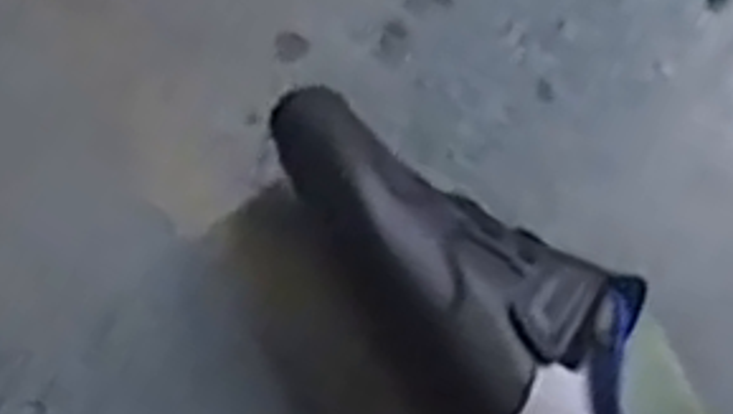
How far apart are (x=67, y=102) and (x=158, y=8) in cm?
5.4

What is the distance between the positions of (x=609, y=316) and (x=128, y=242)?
0.198m

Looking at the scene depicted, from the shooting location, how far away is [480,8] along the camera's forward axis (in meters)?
0.593

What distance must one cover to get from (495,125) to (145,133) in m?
0.139

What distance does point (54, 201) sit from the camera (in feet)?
1.931

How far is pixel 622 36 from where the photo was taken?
0.589 meters

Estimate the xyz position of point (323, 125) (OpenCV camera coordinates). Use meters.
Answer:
(-0.015, -0.029, 0.524)

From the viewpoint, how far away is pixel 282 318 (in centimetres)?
56.7

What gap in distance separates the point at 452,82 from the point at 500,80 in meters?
0.019

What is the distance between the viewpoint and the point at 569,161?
56.8 centimetres

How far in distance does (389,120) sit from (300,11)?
6.4 centimetres

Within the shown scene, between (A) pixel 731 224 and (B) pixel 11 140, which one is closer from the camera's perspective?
(A) pixel 731 224

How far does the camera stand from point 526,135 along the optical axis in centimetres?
57.3

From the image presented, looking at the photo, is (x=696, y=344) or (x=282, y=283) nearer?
(x=696, y=344)

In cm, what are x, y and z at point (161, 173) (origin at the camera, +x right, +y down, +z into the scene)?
(-8.0, -1.3, 58.5)

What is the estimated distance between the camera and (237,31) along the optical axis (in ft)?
1.987

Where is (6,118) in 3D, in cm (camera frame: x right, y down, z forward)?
(-14.3, -3.5, 60.4)

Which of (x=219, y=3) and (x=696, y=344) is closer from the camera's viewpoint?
(x=696, y=344)

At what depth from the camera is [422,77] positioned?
22.81 inches

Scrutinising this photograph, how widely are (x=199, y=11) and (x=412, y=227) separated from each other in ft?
0.568

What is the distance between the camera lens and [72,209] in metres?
0.586
